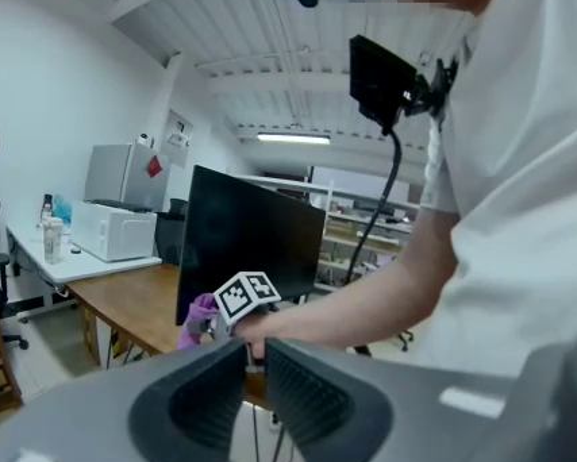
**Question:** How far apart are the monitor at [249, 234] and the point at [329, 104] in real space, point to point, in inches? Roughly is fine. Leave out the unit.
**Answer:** 108

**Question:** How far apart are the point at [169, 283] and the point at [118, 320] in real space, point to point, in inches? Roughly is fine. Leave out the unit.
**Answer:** 14

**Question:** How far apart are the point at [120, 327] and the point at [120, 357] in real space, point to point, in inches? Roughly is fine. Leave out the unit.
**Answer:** 36

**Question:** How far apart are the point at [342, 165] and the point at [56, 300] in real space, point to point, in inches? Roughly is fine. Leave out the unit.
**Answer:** 166

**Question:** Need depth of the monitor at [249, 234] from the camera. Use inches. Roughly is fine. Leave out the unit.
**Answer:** 20

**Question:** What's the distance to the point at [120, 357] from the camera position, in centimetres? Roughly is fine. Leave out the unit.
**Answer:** 87

